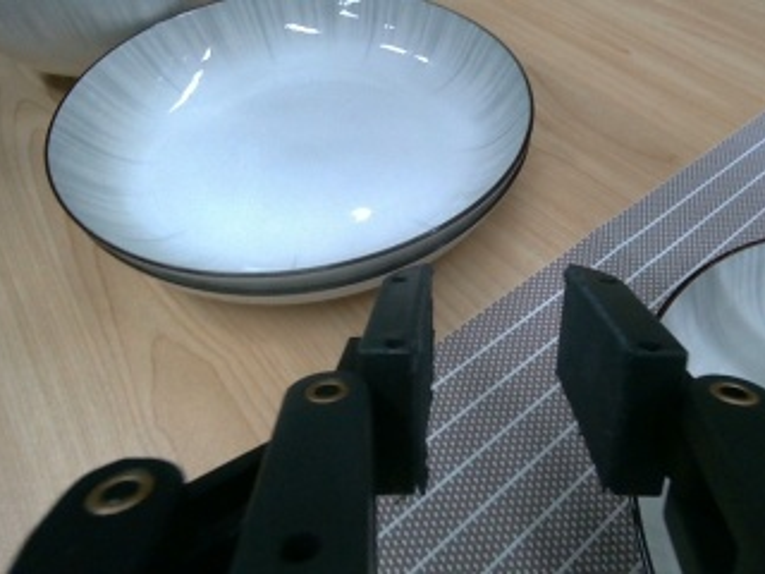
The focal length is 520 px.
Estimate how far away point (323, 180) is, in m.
0.217
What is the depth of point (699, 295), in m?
0.160
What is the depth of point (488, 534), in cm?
14.4
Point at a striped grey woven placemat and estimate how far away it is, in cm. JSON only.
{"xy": [515, 513], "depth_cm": 14.8}
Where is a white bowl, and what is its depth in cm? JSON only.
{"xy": [288, 147], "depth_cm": 22.8}
